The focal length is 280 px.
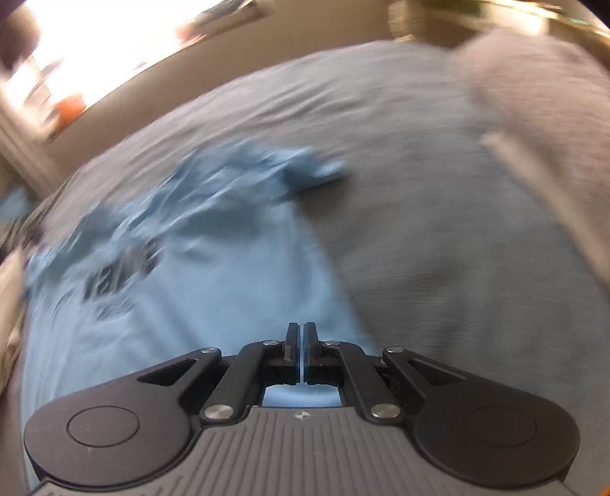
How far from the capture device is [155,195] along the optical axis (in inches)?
12.33

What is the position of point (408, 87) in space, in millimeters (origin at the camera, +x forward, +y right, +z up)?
(353, 157, 266)

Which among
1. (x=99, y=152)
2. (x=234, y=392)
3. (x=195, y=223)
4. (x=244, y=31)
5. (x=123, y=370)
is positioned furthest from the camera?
(x=99, y=152)

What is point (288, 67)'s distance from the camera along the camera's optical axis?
53.3 cm

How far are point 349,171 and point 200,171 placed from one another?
173mm

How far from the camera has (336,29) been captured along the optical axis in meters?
0.957

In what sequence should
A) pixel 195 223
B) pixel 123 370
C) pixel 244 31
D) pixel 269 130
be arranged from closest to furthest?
pixel 123 370
pixel 195 223
pixel 269 130
pixel 244 31

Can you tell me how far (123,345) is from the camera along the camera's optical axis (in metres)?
0.213

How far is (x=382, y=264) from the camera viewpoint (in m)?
0.196

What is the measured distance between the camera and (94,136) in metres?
1.077

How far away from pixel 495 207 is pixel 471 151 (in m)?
0.082

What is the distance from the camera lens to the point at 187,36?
1.091m

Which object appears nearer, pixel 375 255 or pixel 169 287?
pixel 375 255

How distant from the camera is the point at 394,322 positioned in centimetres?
17.0

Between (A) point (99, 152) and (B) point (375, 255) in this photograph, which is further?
(A) point (99, 152)

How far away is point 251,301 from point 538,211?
0.255 m

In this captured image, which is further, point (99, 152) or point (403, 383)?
point (99, 152)

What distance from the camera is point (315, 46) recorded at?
3.328 ft

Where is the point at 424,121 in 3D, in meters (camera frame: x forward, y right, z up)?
(0.290, 0.142, 0.168)

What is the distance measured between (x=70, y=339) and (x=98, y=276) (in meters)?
0.087

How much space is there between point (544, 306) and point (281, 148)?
0.309 m

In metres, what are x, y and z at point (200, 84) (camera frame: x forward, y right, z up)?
(1.064, -0.479, 0.818)

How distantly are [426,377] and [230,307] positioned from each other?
0.163m
